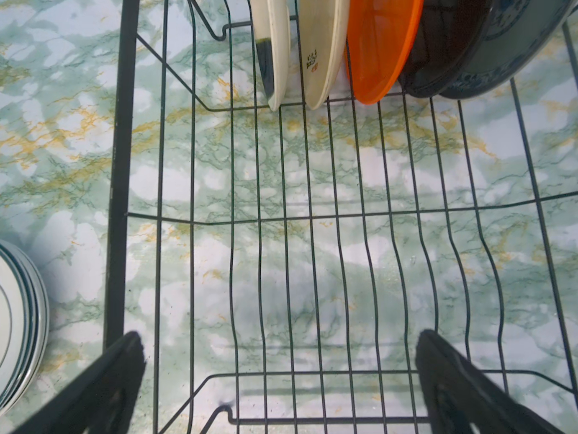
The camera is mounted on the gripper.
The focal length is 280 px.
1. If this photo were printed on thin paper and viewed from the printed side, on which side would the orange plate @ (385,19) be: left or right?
right
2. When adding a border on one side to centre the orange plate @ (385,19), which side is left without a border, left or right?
left
